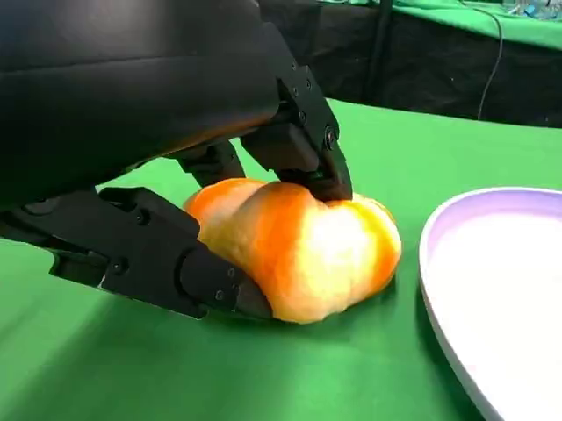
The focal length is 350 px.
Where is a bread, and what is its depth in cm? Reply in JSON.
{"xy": [299, 249], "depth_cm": 12.2}
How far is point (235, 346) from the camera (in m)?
0.139
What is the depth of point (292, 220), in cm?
12.4
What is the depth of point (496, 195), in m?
0.204
